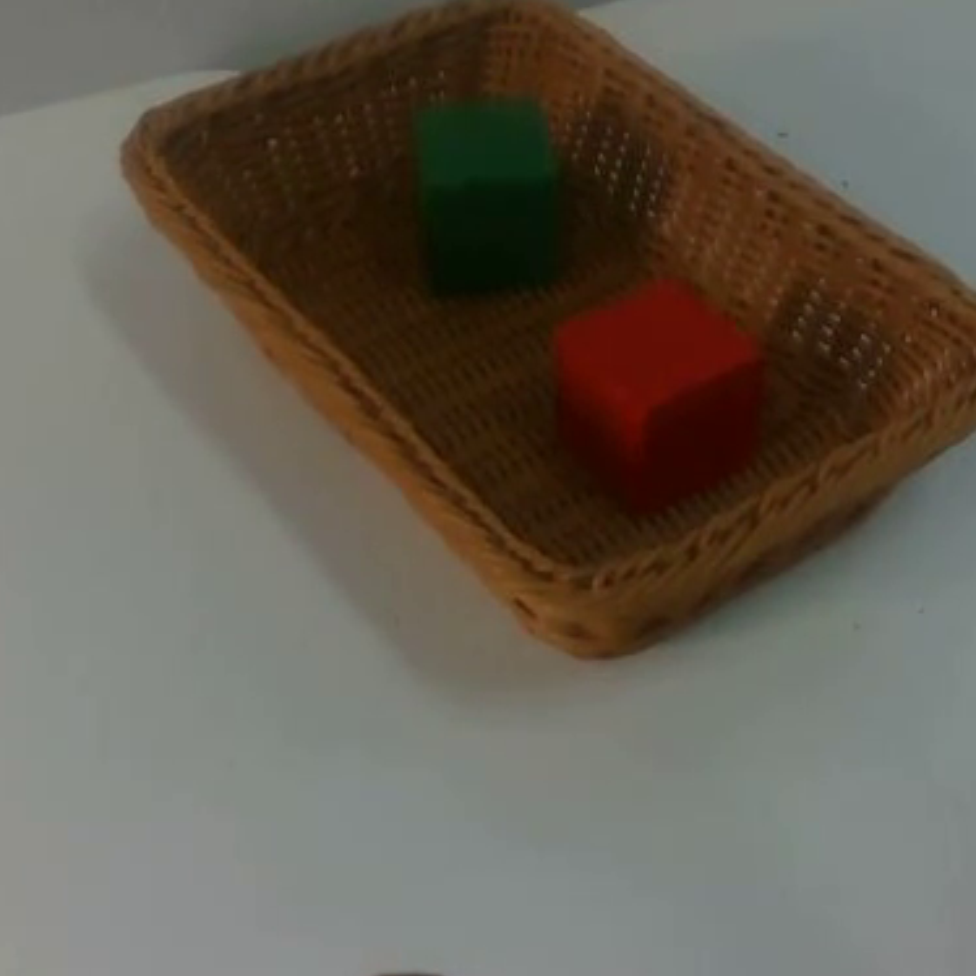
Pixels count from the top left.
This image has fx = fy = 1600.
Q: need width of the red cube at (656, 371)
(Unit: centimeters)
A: 7 centimeters
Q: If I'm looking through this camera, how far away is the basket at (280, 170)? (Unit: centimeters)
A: 62 centimeters
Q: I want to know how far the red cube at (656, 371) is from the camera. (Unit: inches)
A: 20 inches
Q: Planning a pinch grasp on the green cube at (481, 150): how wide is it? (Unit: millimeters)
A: 48 millimeters
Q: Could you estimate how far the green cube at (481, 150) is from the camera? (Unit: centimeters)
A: 58 centimeters
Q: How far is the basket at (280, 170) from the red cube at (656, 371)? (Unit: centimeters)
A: 20 centimeters
